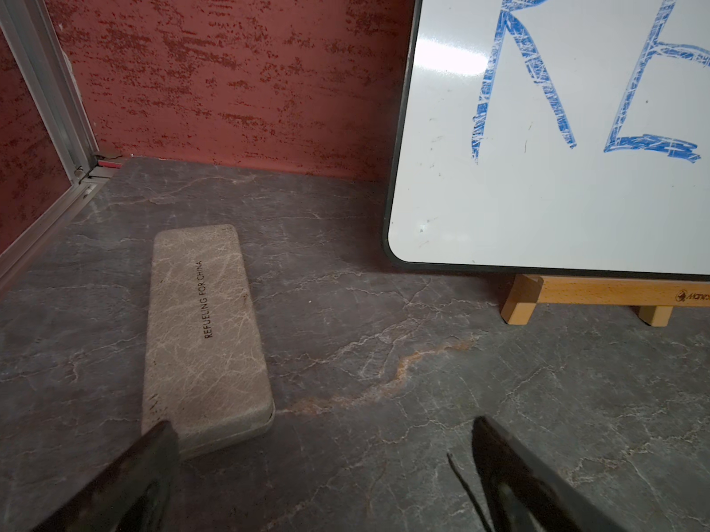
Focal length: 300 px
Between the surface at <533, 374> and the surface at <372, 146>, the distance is 0.316 m.
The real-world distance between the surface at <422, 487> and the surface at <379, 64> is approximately 0.394 m.
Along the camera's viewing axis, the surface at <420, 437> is 0.199 m out.
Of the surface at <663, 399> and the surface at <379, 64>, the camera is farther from the surface at <379, 64>.
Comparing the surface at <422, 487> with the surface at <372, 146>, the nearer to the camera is the surface at <422, 487>.
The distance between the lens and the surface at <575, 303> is 0.255 m.
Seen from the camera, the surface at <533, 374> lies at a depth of 0.255 m.
